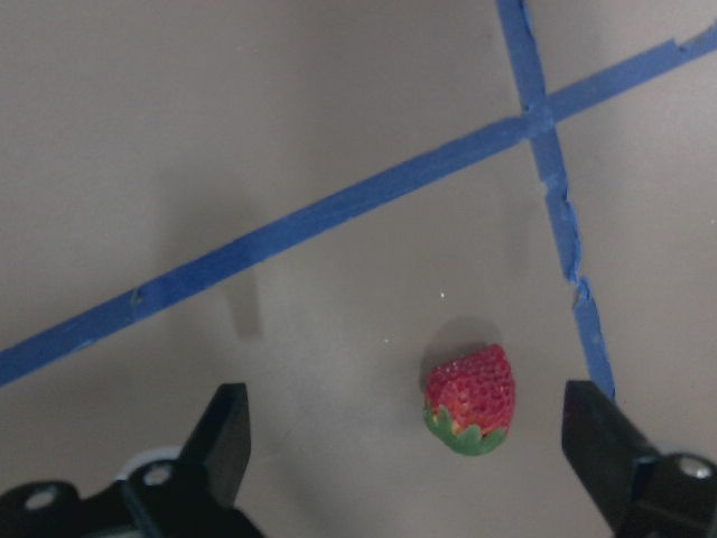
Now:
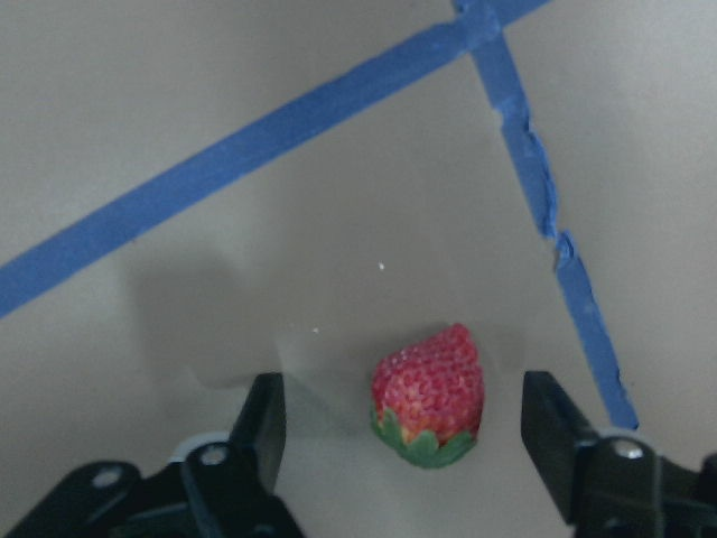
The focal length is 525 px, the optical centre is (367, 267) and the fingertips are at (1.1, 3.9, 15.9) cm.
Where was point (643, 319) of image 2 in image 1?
[638, 352]
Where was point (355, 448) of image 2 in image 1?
[408, 436]
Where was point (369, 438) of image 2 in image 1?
[420, 428]
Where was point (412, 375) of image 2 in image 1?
[464, 382]
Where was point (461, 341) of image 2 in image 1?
[499, 358]
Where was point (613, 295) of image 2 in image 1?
[616, 330]
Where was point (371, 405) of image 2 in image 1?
[425, 402]
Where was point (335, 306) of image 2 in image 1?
[403, 323]
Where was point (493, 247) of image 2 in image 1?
[528, 286]
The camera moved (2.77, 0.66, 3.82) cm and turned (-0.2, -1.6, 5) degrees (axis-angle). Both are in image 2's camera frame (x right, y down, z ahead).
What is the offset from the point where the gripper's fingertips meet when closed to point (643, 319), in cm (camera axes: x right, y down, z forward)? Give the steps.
Match in image 1: (638, 352)
Lens distortion: small
Corrected for the turn = (638, 352) rotated by (0.2, 1.6, -5) degrees = (663, 326)
Parallax in x = 663 - 643 = 20 px
Pixels from centre = 663 - 367 = 296 px
Depth = (focal length · move right - pixels from centre · move ahead) / parallax = (525 · 2.77 - 296 · 3.82) / 20 = (1454.25 - 1130.72) / 20 = 323.53 / 20 = 16.2 cm
Right of the camera = (x - centre x) · depth / focal length = (643 - 367) · 16.2 / 525 = 8.5 cm
Down from the camera = (y - centre y) · depth / focal length = (319 - 267) · 16.2 / 525 = 1.6 cm
Offset = (right, down, depth) - fingertips = (8.5, 1.6, 16.2) - (1.1, 3.9, 15.9) = (7.4, -2.3, 0.3) cm
Between the fingers? no
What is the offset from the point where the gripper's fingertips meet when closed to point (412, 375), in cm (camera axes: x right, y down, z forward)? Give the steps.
Match in image 1: (464, 382)
Lens distortion: small
Corrected for the turn = (464, 382) rotated by (0.2, 1.6, -5) degrees = (489, 371)
Parallax in x = 489 - 412 = 77 px
Pixels from centre = 489 - 367 = 122 px
Depth = (focal length · move right - pixels from centre · move ahead) / parallax = (525 · 2.77 - 122 · 3.82) / 77 = (1454.25 - 466.04) / 77 = 988.21 / 77 = 12.8 cm
Right of the camera = (x - centre x) · depth / focal length = (412 - 367) · 12.8 / 525 = 1.1 cm
Down from the camera = (y - centre y) · depth / focal length = (375 - 267) · 12.8 / 525 = 2.6 cm
Offset = (right, down, depth) - fingertips = (1.1, 2.6, 12.8) - (1.1, 3.9, 15.9) = (0.0, -1.3, -3.1) cm
Between the fingers? no
